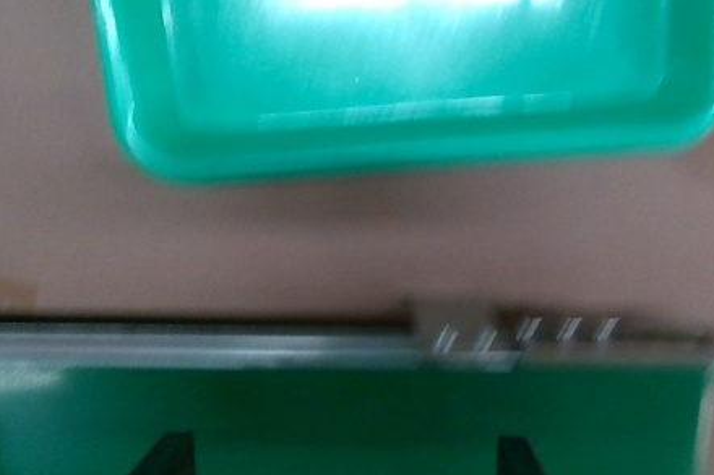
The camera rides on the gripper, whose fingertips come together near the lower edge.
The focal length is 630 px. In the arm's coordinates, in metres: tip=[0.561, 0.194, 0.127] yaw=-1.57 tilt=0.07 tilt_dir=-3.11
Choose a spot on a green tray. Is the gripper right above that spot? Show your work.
Green tray: pixel (292, 23)
Spot straight below the gripper: (359, 367)
Offset right in the picture ≈ -0.028 m
Offset up in the picture ≈ 0.127 m
Picture right, in the arm's axes = (cos(yaw), sin(yaw)) = (cos(-1.57), sin(-1.57)) = (0.001, -1.000)
Picture up, in the arm's axes = (-sin(yaw), cos(yaw)) = (1.000, 0.001)
Move = offset right × picture right + offset up × picture up = -0.028 × (0.001, -1.000) + 0.127 × (1.000, 0.001) = (0.127, 0.028) m
Target = tip + move = (0.561, 0.194) + (0.127, 0.028) = (0.688, 0.222) m
Length of the move = √(0.127² + 0.028²) = 0.130 m
Lined up (within 0.02 m)? 0.130 ≥ 0.02, so no
